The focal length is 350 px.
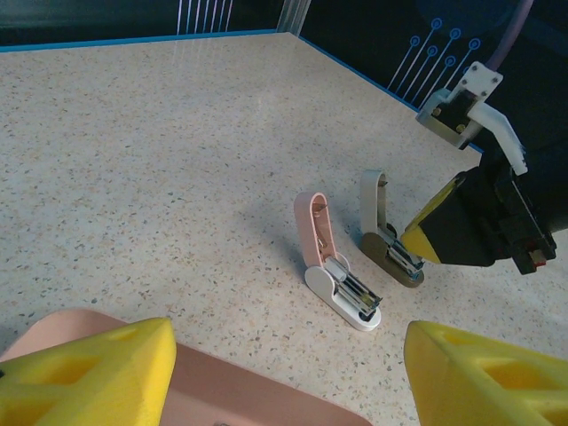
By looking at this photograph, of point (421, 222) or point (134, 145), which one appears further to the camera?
point (134, 145)

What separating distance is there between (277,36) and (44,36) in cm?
39.9

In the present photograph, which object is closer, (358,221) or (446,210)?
(446,210)

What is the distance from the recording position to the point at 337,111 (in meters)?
0.519

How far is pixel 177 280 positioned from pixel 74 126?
0.187m

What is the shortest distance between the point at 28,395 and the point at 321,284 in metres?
0.218

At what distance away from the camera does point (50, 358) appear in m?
0.068

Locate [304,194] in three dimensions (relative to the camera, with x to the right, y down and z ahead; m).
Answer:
(0.015, -0.013, 0.250)

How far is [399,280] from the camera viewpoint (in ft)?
1.009

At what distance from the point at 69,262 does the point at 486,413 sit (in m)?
0.241

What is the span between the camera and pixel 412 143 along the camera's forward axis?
0.527 m

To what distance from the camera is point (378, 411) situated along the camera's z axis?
22.2 centimetres

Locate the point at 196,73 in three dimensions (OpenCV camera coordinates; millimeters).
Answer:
(-117, -186, 461)

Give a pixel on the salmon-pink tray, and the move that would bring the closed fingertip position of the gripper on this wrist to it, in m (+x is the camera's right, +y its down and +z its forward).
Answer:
[223,390], offset (-0.035, 0.065, 0.098)

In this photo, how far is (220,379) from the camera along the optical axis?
0.185 metres

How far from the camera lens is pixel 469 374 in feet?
0.205

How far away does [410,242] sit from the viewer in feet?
0.918

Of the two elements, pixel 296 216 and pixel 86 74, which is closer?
pixel 296 216
